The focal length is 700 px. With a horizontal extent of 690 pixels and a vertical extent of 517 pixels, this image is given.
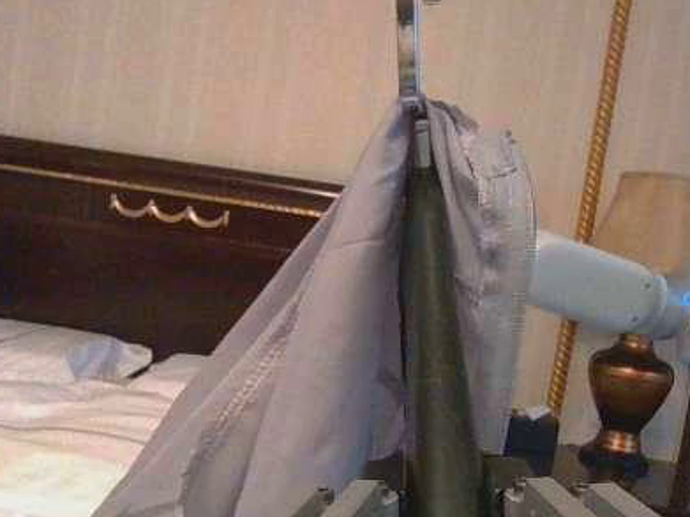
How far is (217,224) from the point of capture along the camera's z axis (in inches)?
78.65

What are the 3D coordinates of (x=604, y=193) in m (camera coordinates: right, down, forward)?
(0.728, -0.183, 1.917)

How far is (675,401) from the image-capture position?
1.852 meters

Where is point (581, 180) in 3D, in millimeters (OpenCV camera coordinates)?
(664, -218, 1928)

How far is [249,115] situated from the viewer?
2.052 meters

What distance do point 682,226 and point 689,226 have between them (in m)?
0.018

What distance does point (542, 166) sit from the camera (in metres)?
1.942

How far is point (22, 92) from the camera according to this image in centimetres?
213.8

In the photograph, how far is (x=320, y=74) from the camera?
2029 millimetres

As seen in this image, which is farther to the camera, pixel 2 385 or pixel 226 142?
pixel 226 142

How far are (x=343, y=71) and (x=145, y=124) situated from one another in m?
0.590

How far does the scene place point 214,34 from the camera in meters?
2.070

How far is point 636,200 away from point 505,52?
0.600 meters

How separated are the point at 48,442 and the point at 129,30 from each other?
1392 mm

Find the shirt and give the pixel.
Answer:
(274,449)

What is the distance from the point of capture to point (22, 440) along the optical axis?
1081mm

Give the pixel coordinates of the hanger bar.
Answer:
(408, 37)
